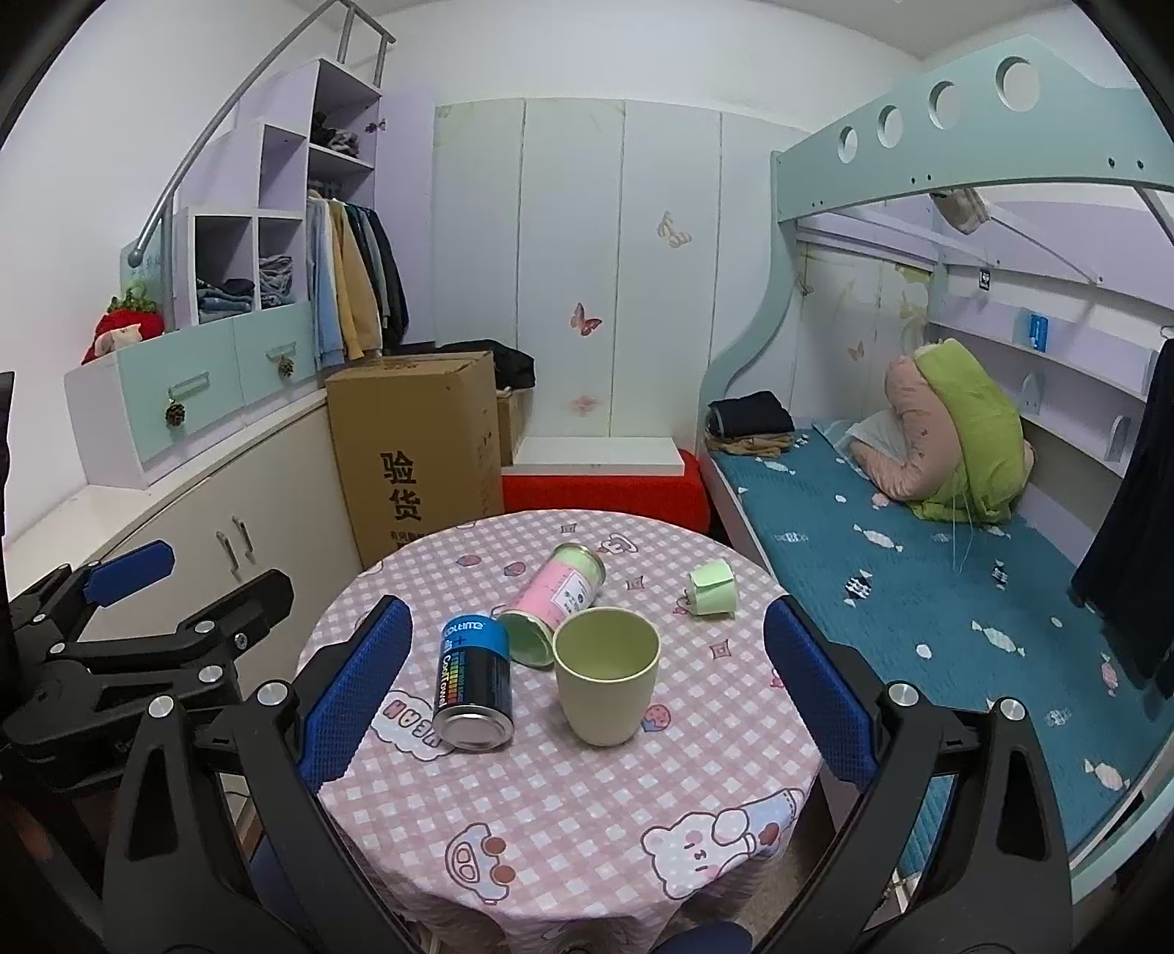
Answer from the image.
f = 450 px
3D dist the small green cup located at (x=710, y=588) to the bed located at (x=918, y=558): 0.977 m.
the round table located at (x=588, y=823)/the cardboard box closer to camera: The round table.
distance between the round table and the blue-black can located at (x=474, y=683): 0.144 m.
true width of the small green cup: 0.057 m.
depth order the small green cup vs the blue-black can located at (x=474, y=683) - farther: The small green cup.
